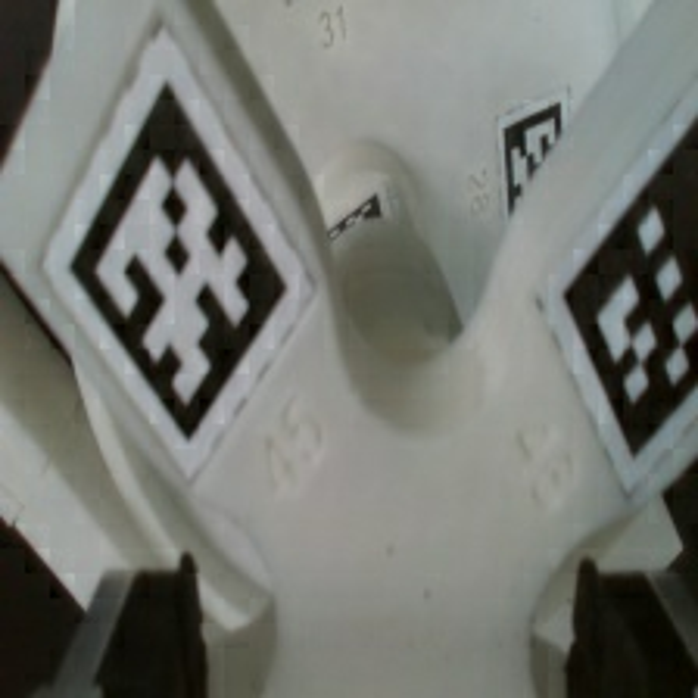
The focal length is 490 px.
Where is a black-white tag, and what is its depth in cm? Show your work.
Position in the image: (169, 257)
Edge pixels: (73, 313), (265, 203)
Size in pixels = √((265 - 73)² + (313 - 203)²) = 221 px
True size ≈ 2.7 cm
Distance = focal length × true size / size in pixels = 490 × 2.7 / 221 = 6.0 cm
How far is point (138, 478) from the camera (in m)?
0.18
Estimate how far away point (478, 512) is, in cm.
6.8
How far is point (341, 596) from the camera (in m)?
0.08
